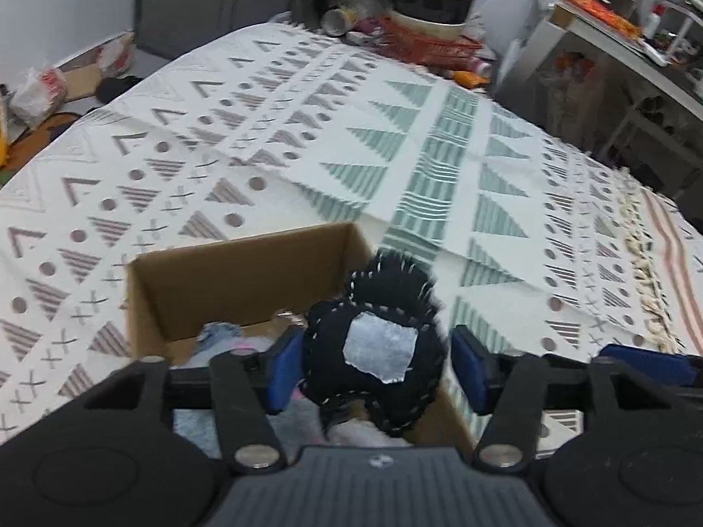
object width the black soft toy at 378,354: 49 millimeters
viewer distance to the black soft toy at 378,354: 131 millimeters
farther item, the cluttered desk at 691,46 vs the open cardboard box at 238,276: the cluttered desk
